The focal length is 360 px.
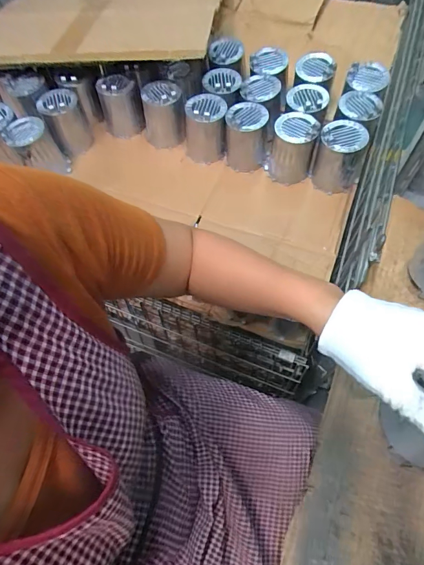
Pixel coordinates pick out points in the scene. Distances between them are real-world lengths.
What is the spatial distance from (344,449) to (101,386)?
28.3cm

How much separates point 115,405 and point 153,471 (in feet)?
0.58

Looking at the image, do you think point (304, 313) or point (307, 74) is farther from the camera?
point (307, 74)

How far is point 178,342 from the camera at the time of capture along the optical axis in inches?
40.76

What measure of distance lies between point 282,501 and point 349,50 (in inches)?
52.56

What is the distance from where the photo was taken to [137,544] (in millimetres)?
400

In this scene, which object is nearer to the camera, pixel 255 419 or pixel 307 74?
pixel 255 419

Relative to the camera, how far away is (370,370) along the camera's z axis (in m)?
0.28

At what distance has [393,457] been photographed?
1.311 ft

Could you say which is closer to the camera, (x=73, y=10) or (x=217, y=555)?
(x=217, y=555)

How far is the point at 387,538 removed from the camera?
1.216 feet

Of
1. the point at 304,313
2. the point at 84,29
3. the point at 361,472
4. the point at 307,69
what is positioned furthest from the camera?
the point at 84,29

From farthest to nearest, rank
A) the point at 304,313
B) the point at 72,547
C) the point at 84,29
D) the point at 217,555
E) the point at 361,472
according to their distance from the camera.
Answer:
1. the point at 84,29
2. the point at 217,555
3. the point at 361,472
4. the point at 304,313
5. the point at 72,547

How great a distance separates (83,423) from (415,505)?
358 mm

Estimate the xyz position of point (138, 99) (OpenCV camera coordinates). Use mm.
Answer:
(-168, -417, 822)

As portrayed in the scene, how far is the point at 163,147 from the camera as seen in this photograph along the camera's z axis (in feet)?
2.79

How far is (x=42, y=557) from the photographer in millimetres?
235

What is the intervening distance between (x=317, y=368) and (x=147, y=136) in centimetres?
89.3

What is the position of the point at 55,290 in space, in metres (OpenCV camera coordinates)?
(-0.115, 0.006, 0.264)

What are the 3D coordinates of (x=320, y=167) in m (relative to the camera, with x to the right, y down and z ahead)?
(0.213, -0.226, 0.704)

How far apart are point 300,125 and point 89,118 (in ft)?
1.68

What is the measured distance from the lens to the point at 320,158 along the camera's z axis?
0.69 m

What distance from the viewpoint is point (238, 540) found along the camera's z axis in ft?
1.69
